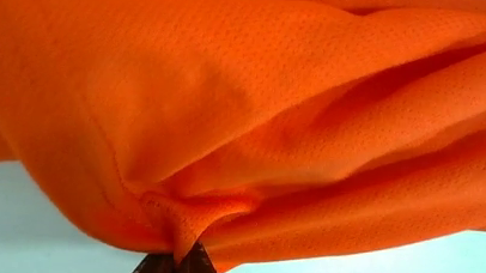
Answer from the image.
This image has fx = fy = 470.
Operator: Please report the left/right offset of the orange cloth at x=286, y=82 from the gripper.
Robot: 0.029 m right
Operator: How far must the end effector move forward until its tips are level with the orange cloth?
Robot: about 0.018 m
